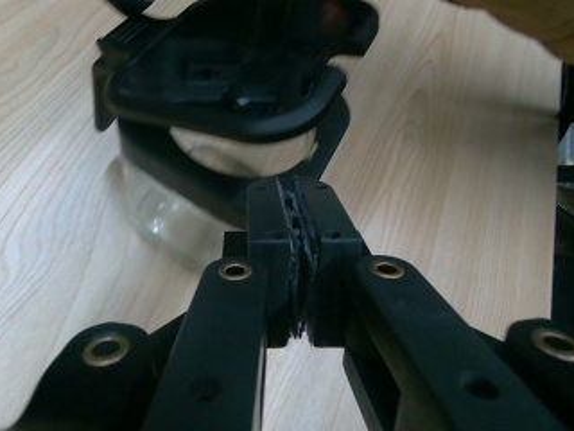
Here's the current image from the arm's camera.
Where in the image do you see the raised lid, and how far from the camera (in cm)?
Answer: (237, 72), 14.1 centimeters
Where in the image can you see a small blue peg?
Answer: No small blue peg in view
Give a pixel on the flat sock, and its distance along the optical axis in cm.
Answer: Flat sock not visible
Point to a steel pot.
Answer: Not found
